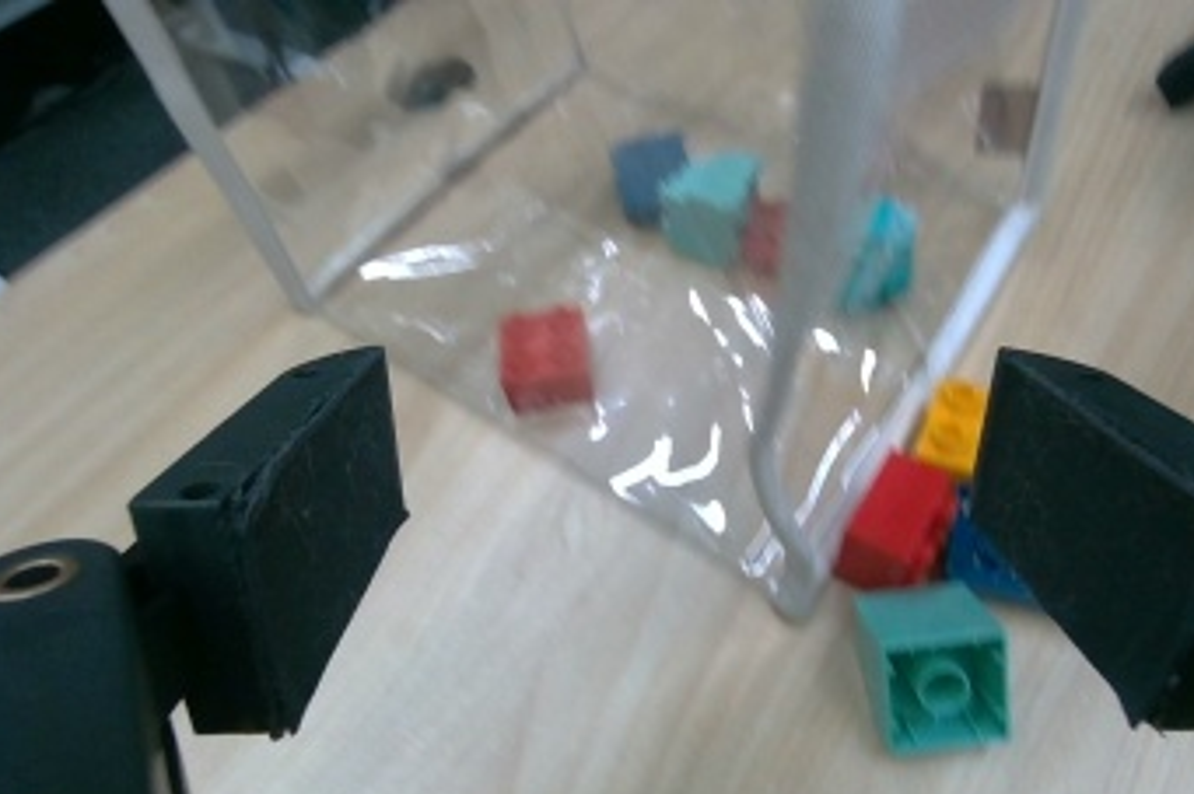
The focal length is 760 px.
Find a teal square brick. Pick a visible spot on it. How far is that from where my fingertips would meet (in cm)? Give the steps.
Where the fingertips would meet: pixel (674, 387), depth ≈ 10.8 cm
Teal square brick: pixel (933, 638), depth ≈ 18.9 cm
Forward = object depth − fingertip depth = 18.9 − 10.8 = 8.1 cm
Right of the fingertips ≈ 6.8 cm
Down from the fingertips ≈ 5.9 cm
Straight-line distance = √(forward² + right² + down²) = √(8.1² + 6.8² + 5.9²) = 12.1 cm
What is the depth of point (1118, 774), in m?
0.194
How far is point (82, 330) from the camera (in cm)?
34.3
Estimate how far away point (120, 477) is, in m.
0.291
